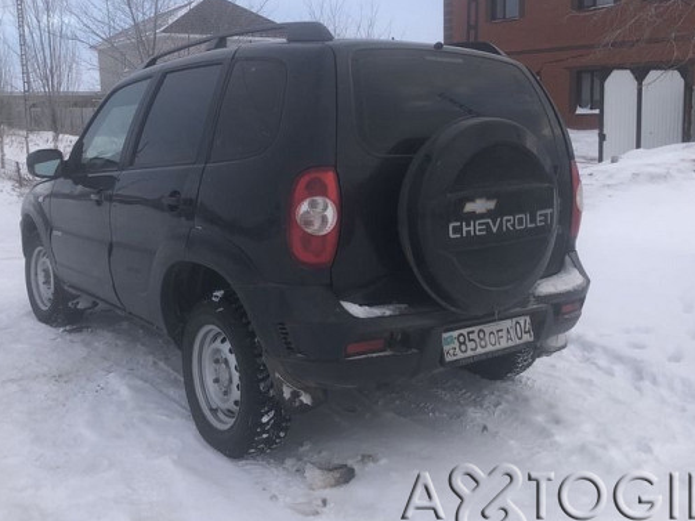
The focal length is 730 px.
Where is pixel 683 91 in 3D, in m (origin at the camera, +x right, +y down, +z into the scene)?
(7.94, -3.98, 16.90)

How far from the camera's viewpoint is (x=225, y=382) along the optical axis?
347 centimetres

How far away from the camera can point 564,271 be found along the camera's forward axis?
143 inches

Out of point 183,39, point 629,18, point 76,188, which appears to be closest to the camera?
point 76,188

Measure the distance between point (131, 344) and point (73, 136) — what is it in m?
21.1

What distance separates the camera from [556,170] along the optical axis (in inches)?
140

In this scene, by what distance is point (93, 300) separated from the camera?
15.6ft

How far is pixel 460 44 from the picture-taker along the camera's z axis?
3.91m

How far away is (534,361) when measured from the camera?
412 centimetres

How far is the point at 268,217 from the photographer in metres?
2.95

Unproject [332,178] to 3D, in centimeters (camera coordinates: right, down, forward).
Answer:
(-6, -32, 285)

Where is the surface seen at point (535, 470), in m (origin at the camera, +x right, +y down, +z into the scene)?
(0.82, 0.92, 3.22)

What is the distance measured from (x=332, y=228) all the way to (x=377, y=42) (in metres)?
0.95

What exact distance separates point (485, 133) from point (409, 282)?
27.2 inches

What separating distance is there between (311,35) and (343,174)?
2.50 ft

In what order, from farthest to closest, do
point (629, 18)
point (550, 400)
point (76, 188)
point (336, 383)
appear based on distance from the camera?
point (629, 18) → point (76, 188) → point (550, 400) → point (336, 383)

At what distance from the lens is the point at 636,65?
806 inches

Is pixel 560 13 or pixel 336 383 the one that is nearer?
pixel 336 383

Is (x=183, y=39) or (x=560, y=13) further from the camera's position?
(x=560, y=13)

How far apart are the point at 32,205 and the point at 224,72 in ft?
8.84

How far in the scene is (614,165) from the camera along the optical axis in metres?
10.7

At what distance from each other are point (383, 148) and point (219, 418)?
4.95ft
